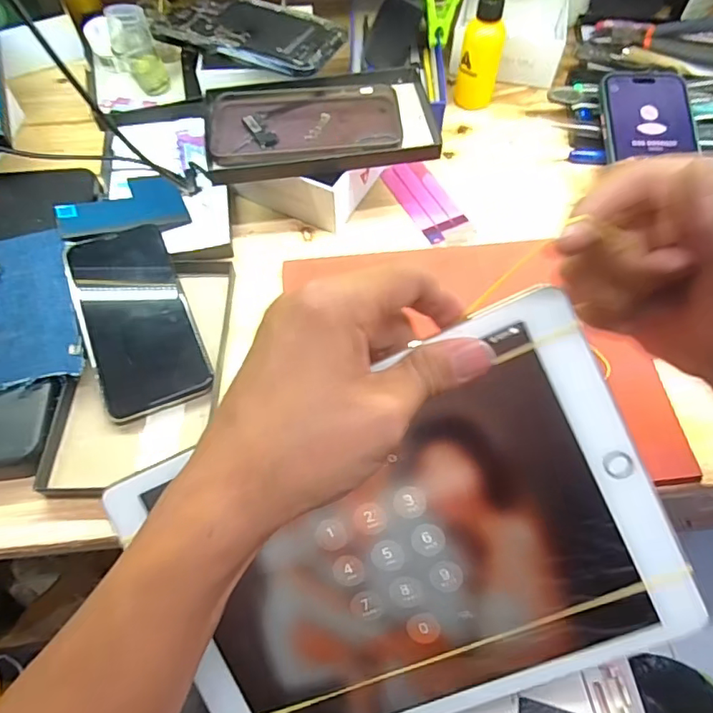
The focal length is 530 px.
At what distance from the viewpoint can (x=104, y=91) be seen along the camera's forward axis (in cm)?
50.6

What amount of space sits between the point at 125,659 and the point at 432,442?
0.463ft

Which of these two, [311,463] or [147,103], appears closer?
[311,463]

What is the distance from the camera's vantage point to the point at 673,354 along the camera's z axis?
260 mm

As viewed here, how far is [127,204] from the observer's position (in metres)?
0.42

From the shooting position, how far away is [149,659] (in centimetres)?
17.8

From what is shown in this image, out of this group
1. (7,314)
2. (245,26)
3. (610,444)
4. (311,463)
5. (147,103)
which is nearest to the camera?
(311,463)

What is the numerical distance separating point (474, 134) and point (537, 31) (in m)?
0.17

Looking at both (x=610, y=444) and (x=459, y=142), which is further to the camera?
(x=459, y=142)

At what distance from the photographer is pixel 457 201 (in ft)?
1.47

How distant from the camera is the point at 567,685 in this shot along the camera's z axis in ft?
1.21

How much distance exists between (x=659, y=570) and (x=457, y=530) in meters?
0.09

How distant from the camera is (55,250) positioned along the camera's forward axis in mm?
383

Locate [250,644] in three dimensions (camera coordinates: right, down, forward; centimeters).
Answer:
(-5.3, 14.3, 26.4)

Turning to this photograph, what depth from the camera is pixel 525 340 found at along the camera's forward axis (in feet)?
0.75

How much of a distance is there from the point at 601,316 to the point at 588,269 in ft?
0.09

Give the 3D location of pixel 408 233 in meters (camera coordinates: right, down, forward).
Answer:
(0.042, -0.098, 0.426)

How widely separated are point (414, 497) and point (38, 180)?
396 mm

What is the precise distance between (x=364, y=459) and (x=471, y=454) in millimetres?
69

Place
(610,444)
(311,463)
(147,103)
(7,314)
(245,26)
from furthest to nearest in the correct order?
(147,103), (245,26), (7,314), (610,444), (311,463)

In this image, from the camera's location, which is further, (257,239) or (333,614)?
(257,239)

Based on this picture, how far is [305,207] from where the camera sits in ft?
1.36

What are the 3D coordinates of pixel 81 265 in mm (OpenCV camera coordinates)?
(-193, -64, 373)
